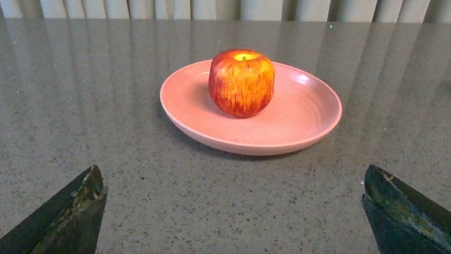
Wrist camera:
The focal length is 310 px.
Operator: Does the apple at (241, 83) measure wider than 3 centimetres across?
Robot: yes
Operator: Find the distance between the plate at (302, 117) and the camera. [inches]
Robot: 13 inches, roughly.
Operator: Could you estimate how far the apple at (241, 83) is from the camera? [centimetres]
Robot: About 31 centimetres.
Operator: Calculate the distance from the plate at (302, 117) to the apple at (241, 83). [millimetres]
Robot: About 86 millimetres, straight-line.
